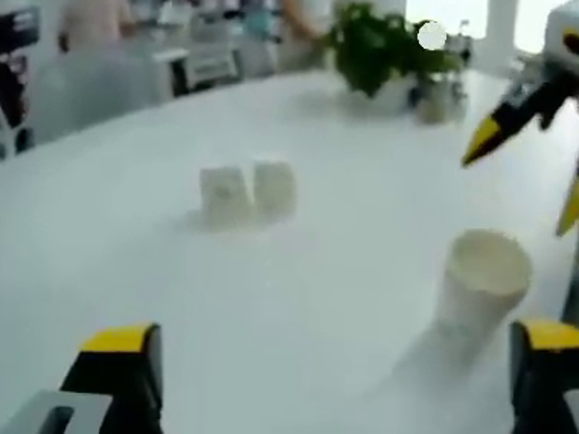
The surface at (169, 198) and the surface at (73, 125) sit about 0.72 m from each other.
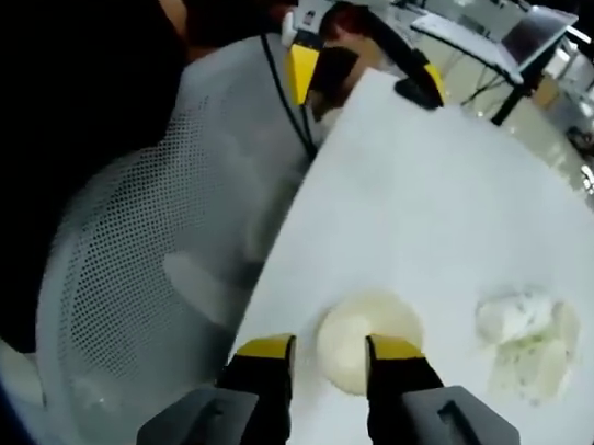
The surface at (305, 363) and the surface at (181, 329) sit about 0.13 m from each other.
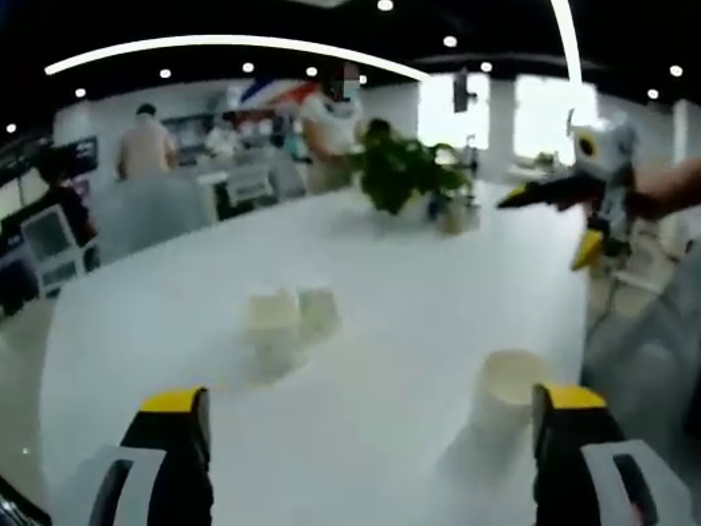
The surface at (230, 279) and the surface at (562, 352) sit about 0.67 m from each other.
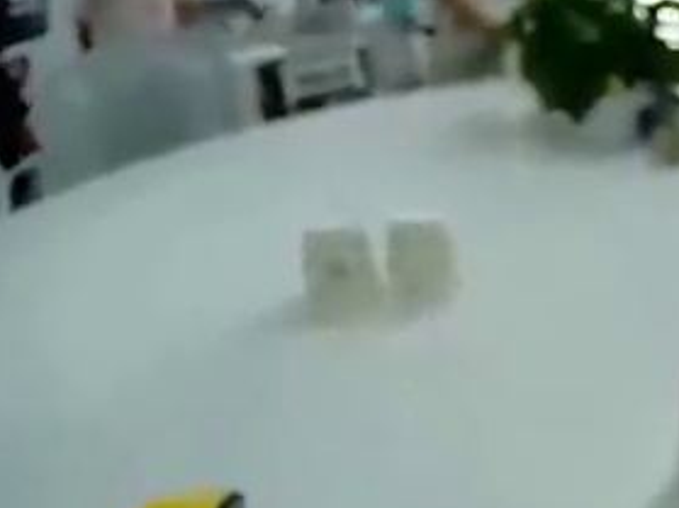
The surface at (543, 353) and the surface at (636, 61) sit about 0.58 m from each other.
